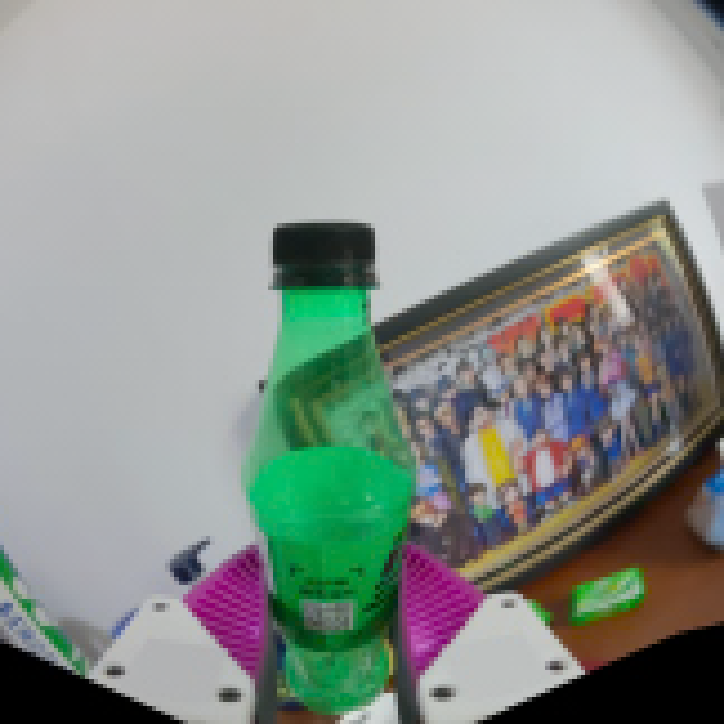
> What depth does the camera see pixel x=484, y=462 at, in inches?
Depth: 16 inches.
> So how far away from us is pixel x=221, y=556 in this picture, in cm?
It's about 48 centimeters away.
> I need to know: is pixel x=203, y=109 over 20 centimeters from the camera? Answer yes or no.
yes
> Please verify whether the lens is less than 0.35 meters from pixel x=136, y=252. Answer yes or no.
no
